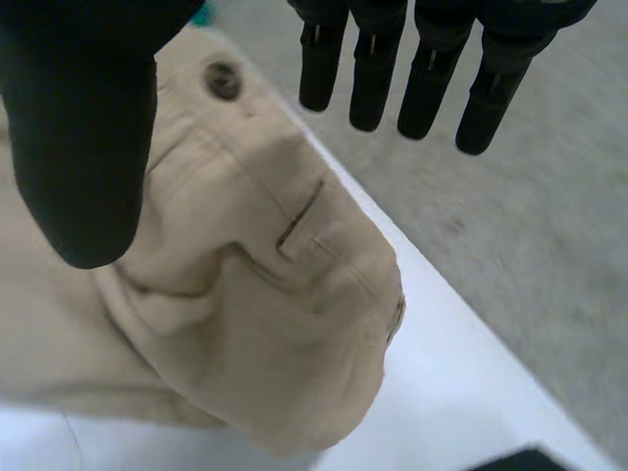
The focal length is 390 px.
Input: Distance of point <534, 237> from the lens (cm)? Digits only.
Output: 54.7
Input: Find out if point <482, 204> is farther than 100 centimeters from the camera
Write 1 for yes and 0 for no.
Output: 0
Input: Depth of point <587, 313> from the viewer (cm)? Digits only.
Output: 51.7
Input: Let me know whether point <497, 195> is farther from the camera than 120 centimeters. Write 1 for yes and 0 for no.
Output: 0
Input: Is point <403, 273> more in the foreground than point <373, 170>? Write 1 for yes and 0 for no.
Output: 1
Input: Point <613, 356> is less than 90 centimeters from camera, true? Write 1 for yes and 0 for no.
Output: 1
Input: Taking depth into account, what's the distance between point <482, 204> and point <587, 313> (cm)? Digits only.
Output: 20.1
